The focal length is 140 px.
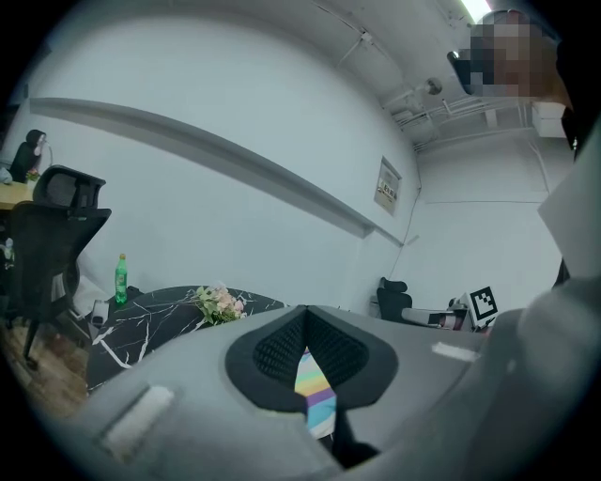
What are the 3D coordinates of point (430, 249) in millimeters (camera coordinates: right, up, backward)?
(1519, -163, -1364)

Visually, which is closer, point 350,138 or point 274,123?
point 274,123

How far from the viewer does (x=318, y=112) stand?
0.92 meters

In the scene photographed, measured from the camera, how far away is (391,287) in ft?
4.62

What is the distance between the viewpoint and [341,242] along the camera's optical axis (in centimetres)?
131.6

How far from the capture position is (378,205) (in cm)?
131.1

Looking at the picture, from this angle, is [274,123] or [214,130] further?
[274,123]

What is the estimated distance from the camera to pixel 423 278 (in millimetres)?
1321

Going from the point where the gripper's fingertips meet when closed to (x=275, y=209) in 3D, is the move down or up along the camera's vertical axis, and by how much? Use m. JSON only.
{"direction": "up", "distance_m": 0.241}

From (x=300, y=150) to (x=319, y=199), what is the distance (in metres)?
0.42

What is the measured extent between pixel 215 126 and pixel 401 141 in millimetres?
2153

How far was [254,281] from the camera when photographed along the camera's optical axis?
970 mm

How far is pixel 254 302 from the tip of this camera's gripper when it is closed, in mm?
630

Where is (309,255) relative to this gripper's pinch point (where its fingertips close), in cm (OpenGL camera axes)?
(4.2, -10.5, -105.6)

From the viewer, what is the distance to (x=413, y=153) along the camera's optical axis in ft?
5.56

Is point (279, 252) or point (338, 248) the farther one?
point (338, 248)

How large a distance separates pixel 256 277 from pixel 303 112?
4.172ft

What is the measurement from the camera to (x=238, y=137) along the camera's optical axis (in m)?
0.70

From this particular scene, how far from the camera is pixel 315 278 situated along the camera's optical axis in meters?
1.21

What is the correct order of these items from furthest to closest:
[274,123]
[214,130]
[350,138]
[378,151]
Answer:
[378,151] > [350,138] > [274,123] > [214,130]

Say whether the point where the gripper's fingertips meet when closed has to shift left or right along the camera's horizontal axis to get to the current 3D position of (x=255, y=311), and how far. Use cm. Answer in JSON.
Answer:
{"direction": "left", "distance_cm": 21.1}

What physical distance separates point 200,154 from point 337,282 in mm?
1534

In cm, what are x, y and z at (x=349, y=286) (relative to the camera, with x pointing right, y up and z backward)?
(49.0, -53.1, -141.6)

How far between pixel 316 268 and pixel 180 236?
1.04 metres

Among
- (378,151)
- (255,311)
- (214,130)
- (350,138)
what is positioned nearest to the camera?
(255,311)

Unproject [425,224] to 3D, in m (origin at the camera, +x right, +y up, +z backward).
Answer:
(1.571, 0.152, -1.493)

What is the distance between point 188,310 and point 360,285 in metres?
1.45
